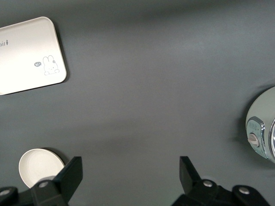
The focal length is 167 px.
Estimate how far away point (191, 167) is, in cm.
12.5
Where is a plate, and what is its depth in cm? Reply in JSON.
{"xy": [38, 167], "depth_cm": 67.7}
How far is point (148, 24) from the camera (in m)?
0.527
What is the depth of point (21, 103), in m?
0.636
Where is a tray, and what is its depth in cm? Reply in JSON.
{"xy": [30, 56], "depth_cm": 59.0}
